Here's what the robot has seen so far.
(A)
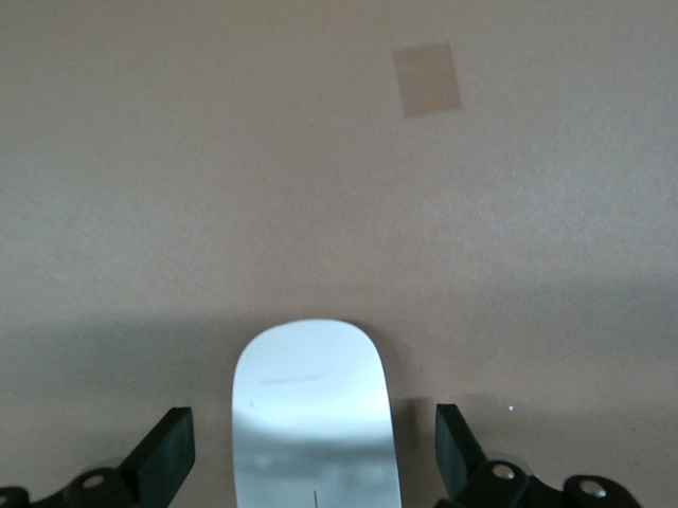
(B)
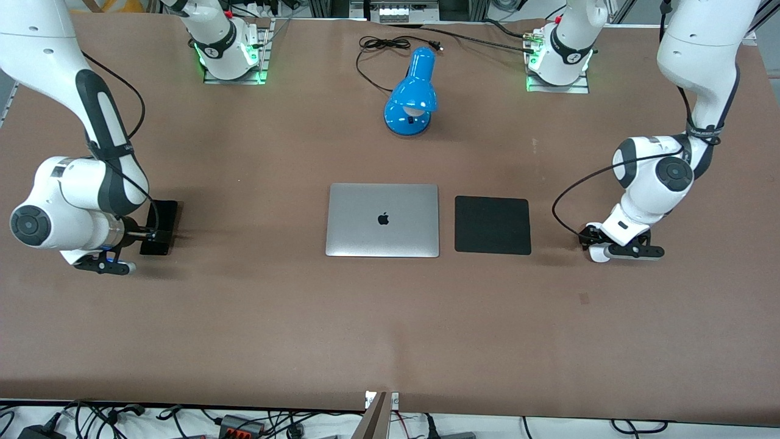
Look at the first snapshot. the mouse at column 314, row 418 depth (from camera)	14.6 centimeters
